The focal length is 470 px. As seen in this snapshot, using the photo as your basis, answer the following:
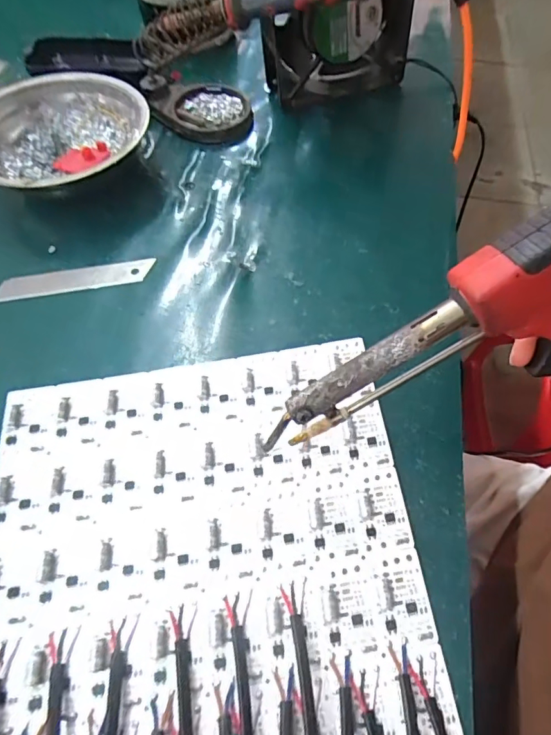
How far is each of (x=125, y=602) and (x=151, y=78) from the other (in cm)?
39.3

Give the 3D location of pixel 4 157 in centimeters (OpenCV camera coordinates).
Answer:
(-20.2, -16.0, 37.9)

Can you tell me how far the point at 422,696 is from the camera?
0.201 metres

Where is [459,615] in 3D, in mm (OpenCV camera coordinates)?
(85, 114, 215)

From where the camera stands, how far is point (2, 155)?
37.8cm

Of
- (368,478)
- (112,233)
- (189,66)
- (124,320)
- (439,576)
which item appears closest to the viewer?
(439,576)

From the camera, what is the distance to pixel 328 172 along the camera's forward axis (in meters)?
0.386

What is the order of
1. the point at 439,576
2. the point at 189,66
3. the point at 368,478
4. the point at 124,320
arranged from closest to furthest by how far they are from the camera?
the point at 439,576, the point at 368,478, the point at 124,320, the point at 189,66

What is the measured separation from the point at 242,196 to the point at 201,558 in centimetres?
25.2

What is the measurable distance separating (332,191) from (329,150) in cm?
4.9

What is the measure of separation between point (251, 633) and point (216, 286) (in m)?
0.200

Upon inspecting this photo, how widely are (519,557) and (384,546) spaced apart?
181mm

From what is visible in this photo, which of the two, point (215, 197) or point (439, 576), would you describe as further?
point (215, 197)

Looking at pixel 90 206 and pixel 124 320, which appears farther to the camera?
pixel 90 206

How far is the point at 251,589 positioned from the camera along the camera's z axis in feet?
0.753

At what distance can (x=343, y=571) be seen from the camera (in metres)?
0.228

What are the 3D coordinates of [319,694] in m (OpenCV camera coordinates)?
(0.020, 0.138, 0.207)

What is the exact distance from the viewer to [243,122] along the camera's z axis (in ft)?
1.307

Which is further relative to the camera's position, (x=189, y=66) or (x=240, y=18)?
(x=189, y=66)

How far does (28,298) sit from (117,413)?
0.110 m

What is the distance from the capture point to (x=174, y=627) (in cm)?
22.5

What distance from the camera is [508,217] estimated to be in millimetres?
1284

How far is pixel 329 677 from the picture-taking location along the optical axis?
0.209 metres
